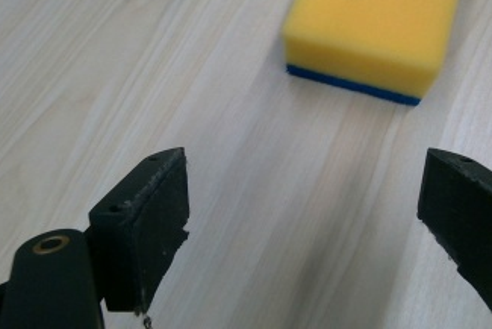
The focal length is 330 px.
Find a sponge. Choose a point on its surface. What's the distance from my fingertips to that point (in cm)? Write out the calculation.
Where the fingertips would meet: pixel (303, 169), depth ≈ 11.4 cm
Sponge: pixel (374, 23), depth ≈ 14.0 cm
Forward = object depth − fingertip depth = 14.0 − 11.4 = 2.6 cm
Right of the fingertips ≈ 3.3 cm
Down from the fingertips ≈ -6.0 cm
Total distance = √(forward² + right² + down²) = √(2.6² + 3.3² + (-6.0)²) = 7.3 cm
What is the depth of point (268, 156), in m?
0.162
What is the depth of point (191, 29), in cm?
19.3
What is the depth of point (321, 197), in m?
0.153
